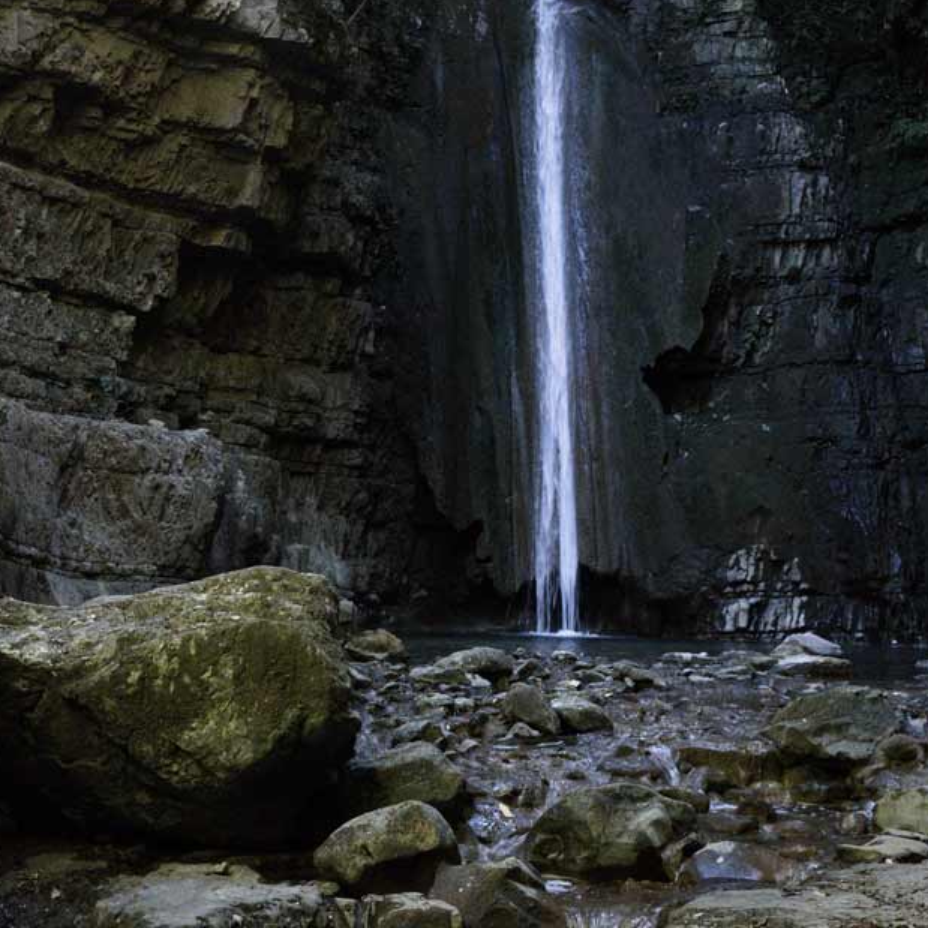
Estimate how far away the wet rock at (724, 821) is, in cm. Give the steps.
Opposite edges: (697, 822), (759, 822)
Actual span ≈ 39.7 cm
Span in the image = 759 − 697 = 62 px
Focal length ≈ 1310 px
Distance from the camera = focal length × actual span / span in the image = 1310 × 39.7 / 62 = 838.8 cm
